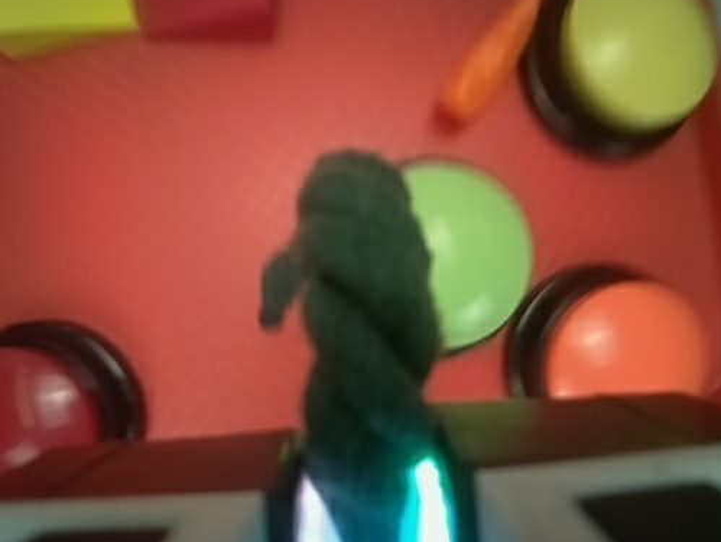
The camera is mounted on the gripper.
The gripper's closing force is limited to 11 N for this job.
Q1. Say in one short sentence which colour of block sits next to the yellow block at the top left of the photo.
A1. A red block sits next to the yellow block.

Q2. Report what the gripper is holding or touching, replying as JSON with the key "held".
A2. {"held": "dark twisted rope-like object"}

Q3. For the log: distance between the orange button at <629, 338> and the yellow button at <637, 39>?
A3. 124 mm

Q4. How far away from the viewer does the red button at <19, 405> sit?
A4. 179 mm

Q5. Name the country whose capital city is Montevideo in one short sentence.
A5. Montevideo is the capital of Uruguay.

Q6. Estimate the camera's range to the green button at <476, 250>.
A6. 182 mm

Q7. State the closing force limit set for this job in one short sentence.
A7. The closing force limit is 11 N.

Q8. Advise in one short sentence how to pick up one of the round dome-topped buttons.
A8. Grip the button by the sides of its base and avoid pressing down on the dome.

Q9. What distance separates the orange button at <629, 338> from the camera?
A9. 188 mm

